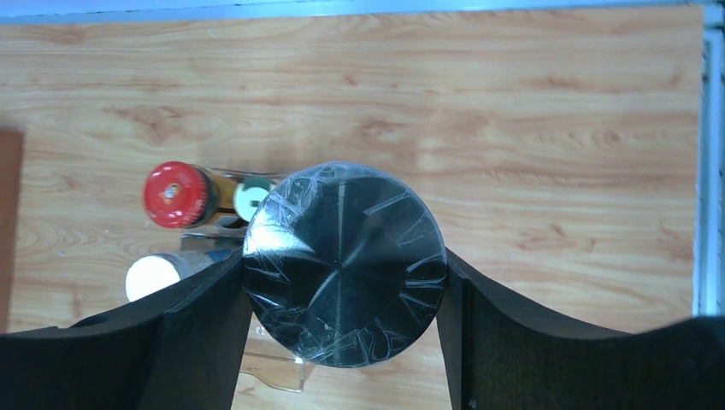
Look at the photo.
<question>Report the depth value at the black-lidded jar at pixel x=344, y=248.
A) 1.4 in B) 0.8 in C) 2.5 in D) 4.5 in</question>
<answer>D</answer>
<question>distance from camera to the point at x=450, y=125?
A) 17.7 in B) 12.3 in</question>
<answer>A</answer>
<question>Looking at this photo, what's the depth of the point at x=88, y=166?
A) 101.3 in B) 9.6 in C) 46.2 in D) 21.1 in</question>
<answer>D</answer>
<question>how far is it the black-lidded jar at pixel x=344, y=248 to the point at x=179, y=345
A) 3.3 in B) 2.1 in C) 1.3 in D) 0.8 in</question>
<answer>B</answer>
